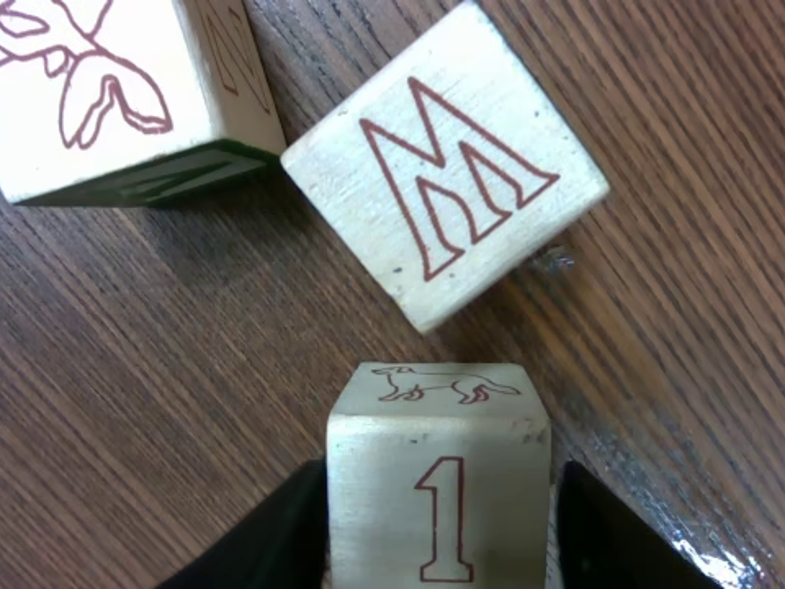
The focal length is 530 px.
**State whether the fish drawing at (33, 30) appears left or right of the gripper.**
left

